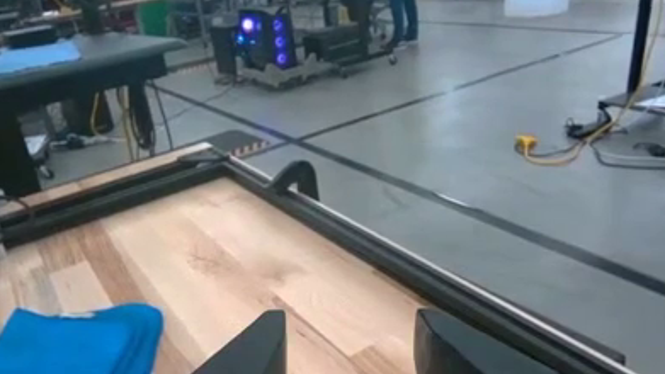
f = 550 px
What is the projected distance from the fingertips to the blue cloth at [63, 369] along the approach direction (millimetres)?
277

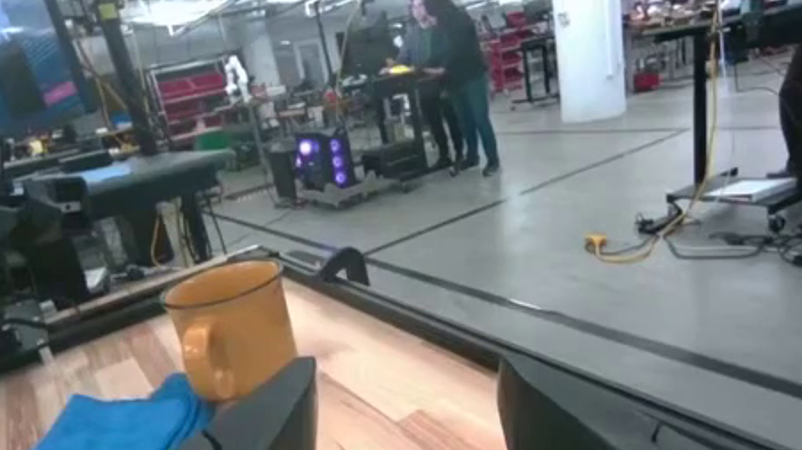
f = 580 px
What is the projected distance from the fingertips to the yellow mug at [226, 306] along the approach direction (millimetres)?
338

